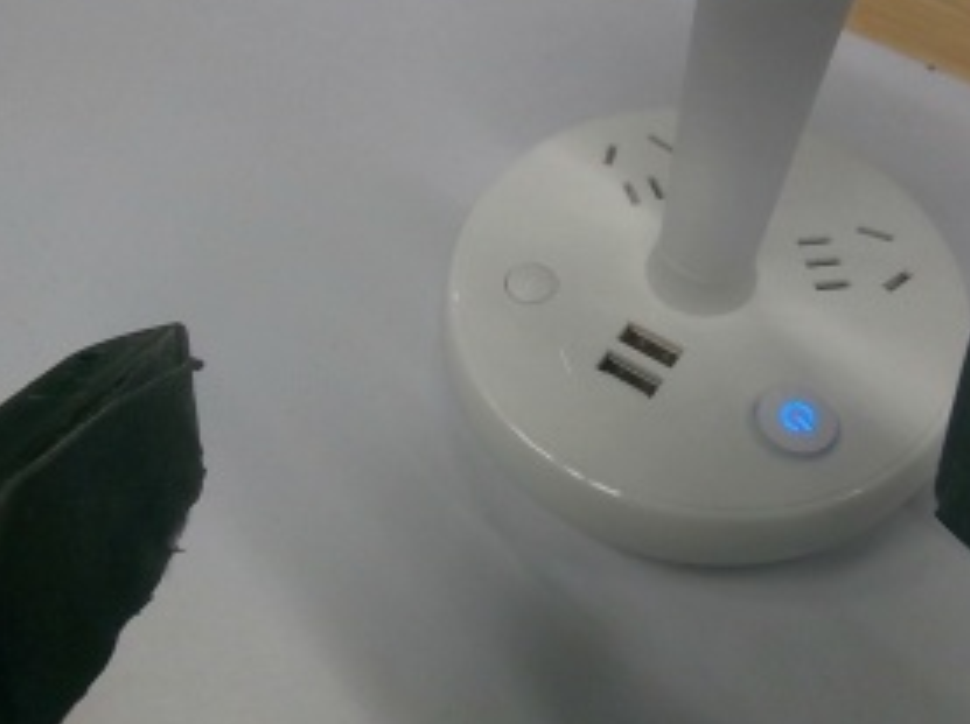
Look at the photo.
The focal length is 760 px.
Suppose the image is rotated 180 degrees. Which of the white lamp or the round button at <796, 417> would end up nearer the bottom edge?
the white lamp
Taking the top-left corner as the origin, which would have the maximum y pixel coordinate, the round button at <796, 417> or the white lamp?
the round button
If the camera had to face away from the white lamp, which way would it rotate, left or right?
left
